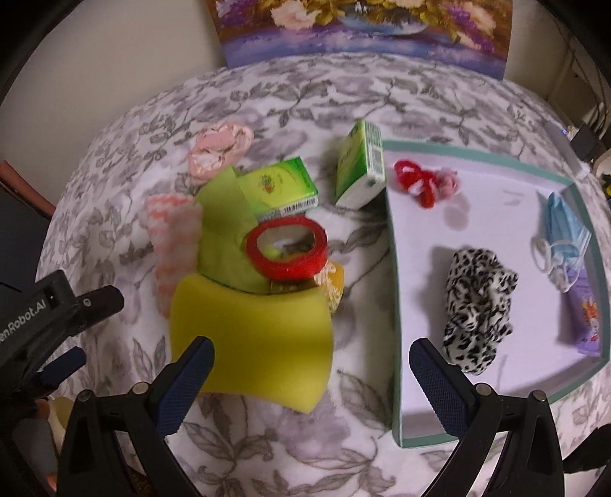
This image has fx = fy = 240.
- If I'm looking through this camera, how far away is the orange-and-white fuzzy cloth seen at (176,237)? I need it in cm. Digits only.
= 16.1
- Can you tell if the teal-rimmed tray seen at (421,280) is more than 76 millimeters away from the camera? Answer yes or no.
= yes
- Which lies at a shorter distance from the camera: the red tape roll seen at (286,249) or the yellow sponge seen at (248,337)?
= yellow sponge
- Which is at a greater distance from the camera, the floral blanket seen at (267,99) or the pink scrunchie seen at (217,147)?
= floral blanket
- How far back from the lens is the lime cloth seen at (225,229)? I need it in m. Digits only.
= 0.172
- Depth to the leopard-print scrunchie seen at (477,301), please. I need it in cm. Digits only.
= 12.4
